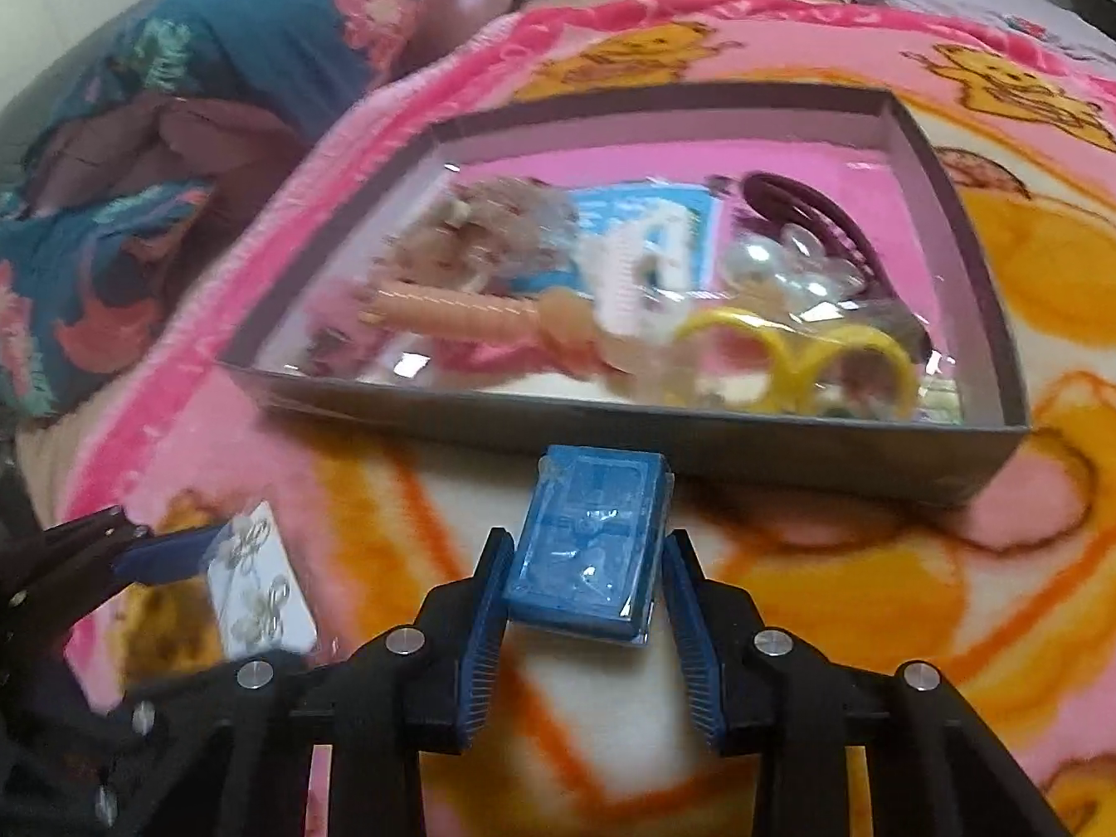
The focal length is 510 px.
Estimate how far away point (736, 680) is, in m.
0.072
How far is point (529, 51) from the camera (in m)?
0.483
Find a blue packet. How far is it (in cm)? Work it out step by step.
Pixel: (585, 568)
Opposite edges: (523, 527), (661, 552)
Size in pixels = sqrt((661 - 523)**2 + (552 - 527)**2) = 140 px
Physical size ~ 3.1 cm
Depth = focal length * physical size / size in pixels = 510 * 3.1 / 140 = 11.3 cm
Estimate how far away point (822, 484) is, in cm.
12.9
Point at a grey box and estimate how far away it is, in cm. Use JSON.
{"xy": [926, 463], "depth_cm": 10.7}
